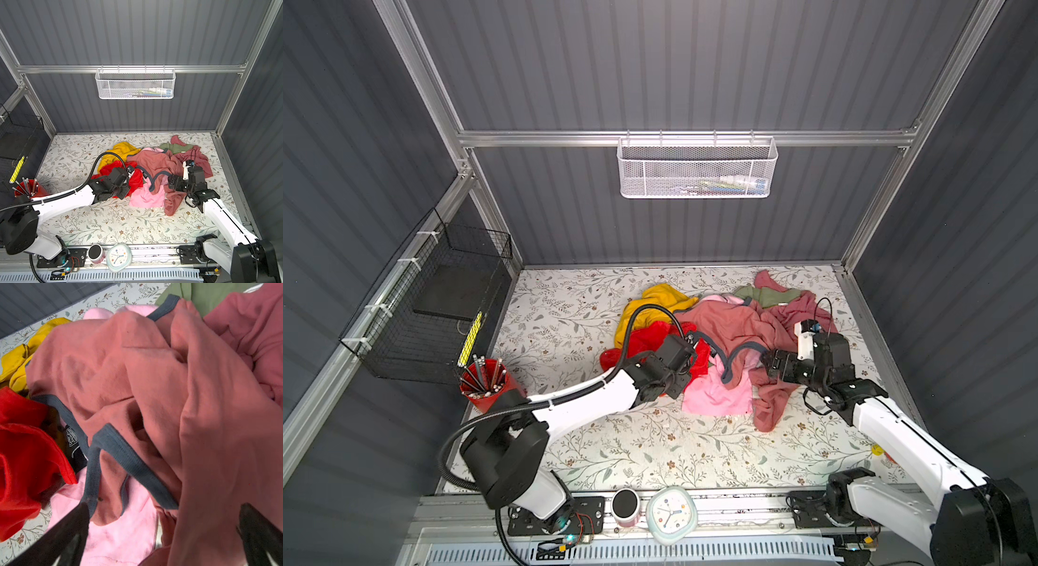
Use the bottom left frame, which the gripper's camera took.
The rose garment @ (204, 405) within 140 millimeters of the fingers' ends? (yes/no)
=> yes
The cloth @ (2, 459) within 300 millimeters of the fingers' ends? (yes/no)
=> yes
